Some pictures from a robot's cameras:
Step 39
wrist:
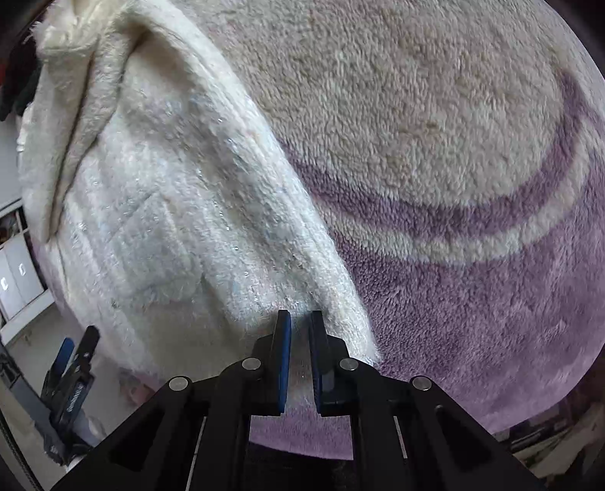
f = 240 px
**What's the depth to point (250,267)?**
The distance from the camera to point (250,267) is 12.7 cm.

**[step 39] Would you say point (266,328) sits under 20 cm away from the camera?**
yes

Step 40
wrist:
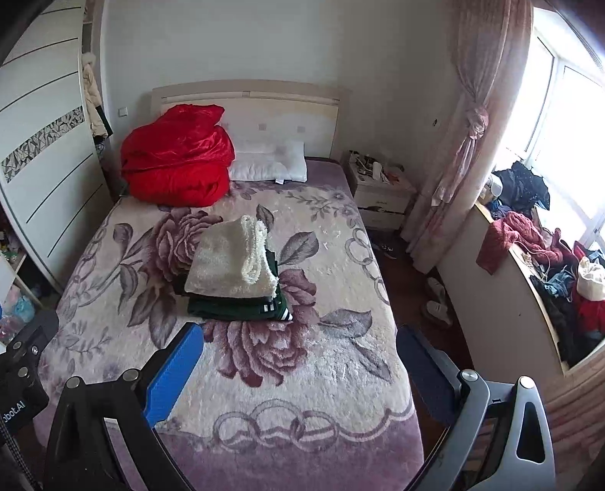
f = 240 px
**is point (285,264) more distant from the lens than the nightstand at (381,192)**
no

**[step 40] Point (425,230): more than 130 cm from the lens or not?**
yes

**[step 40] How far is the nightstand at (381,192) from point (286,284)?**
As the crow flies, the nightstand at (381,192) to point (286,284) is 132.4 cm.

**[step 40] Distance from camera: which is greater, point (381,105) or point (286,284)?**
Comparing how far point (381,105) and point (286,284) are from the camera, the farther is point (381,105).

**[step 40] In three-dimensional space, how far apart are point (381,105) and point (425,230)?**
The straight-line distance between point (381,105) and point (425,230) is 116.3 cm.

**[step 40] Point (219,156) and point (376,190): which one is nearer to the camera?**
From the camera's viewpoint, the closer of point (219,156) and point (376,190) is point (219,156).

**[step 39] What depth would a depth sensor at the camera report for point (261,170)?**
Measured from the camera, point (261,170) is 11.3 cm away.

